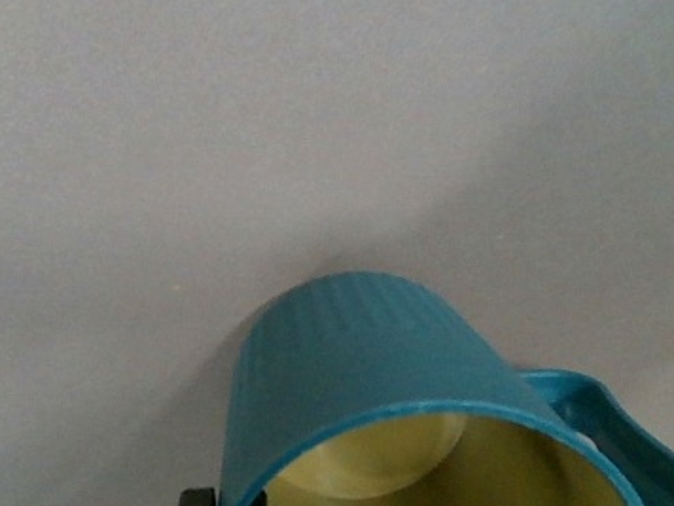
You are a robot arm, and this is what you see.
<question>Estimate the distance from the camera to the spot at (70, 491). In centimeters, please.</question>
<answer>The camera is 23.6 centimeters from the spot at (70, 491).</answer>
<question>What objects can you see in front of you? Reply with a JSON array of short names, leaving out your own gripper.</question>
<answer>["cup", "table surface"]</answer>
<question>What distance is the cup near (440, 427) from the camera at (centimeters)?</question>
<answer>22.8 centimeters from the camera.</answer>
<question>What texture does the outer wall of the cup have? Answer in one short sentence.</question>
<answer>It has fine ridges running along its side.</answer>
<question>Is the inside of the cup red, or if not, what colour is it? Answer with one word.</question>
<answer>Yellow</answer>
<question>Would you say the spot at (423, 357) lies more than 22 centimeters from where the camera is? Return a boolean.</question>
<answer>False</answer>
